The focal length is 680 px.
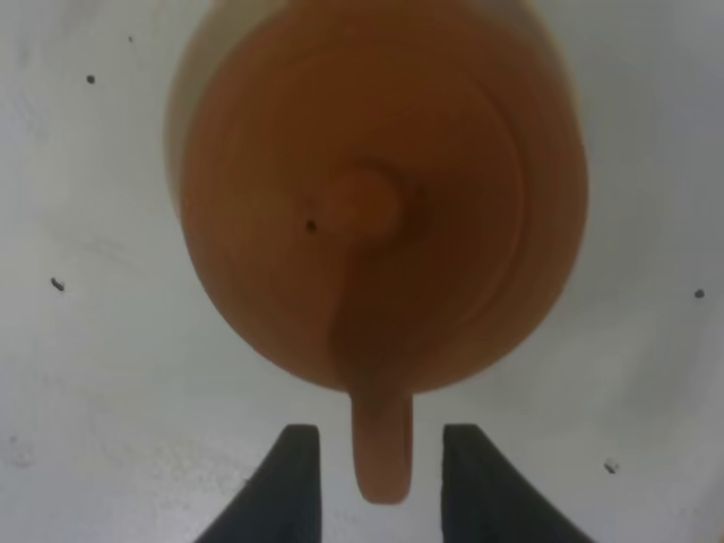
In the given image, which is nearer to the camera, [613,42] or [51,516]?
[613,42]

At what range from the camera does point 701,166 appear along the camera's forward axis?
0.187 meters

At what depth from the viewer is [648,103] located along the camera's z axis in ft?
0.602

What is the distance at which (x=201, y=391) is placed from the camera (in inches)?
8.10

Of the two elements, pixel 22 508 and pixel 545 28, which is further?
pixel 22 508

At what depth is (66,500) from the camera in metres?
0.216

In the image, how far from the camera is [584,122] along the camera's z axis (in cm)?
18.5

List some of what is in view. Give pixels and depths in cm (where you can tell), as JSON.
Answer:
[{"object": "brown teapot", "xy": [386, 192]}, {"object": "beige trivet", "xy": [186, 86], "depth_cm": 17.7}]

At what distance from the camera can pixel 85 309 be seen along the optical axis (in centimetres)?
20.1

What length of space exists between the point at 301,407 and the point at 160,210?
7.0 cm

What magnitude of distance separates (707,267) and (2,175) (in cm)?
19.7

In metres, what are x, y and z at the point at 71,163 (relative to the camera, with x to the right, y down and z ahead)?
(-0.081, -0.031, 0.190)

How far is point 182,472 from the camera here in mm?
212

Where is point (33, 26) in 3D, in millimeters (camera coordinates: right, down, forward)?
(-88, -66, 182)

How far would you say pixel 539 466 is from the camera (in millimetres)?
208

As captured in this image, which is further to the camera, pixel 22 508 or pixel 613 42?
pixel 22 508

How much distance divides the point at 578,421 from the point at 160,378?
4.91 inches

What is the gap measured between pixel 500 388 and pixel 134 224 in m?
0.115
